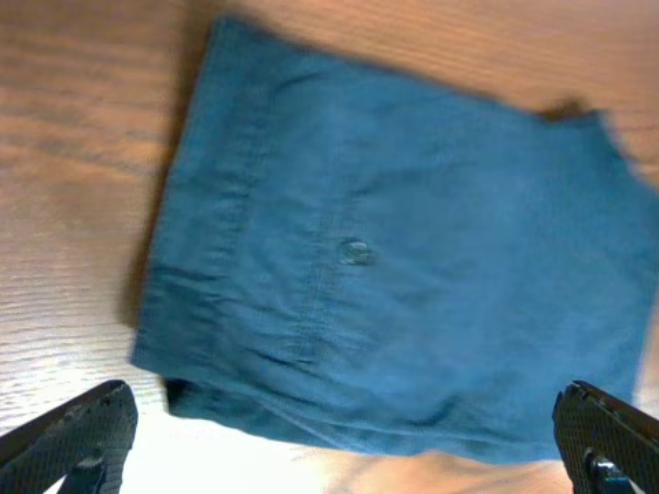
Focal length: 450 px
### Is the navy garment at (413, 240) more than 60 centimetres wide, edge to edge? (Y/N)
N

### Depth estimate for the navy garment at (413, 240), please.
Roughly 12.2 inches from the viewpoint.

